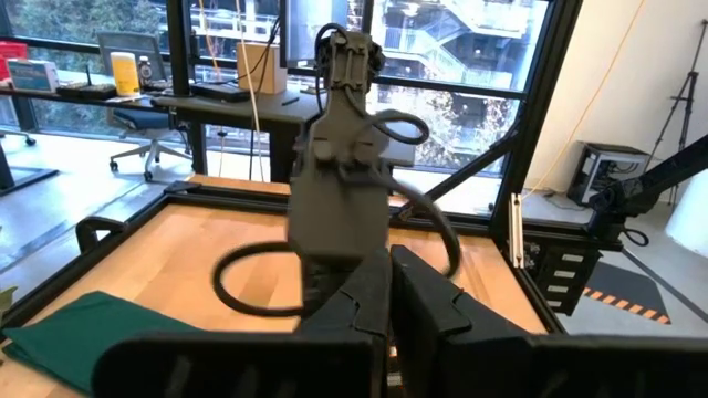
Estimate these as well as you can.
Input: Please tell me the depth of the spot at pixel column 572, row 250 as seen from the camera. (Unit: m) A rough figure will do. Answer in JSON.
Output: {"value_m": 0.79}
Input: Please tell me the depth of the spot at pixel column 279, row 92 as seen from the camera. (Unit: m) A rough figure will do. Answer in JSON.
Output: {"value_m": 1.35}
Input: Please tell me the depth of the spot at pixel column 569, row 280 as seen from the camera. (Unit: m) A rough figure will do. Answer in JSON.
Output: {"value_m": 0.80}
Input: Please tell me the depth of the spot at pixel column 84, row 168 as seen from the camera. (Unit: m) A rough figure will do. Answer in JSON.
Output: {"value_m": 2.90}
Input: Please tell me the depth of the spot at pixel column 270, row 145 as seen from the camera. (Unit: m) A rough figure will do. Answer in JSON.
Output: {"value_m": 1.09}
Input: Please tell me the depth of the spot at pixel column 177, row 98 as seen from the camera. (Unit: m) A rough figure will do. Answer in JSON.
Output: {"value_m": 1.10}
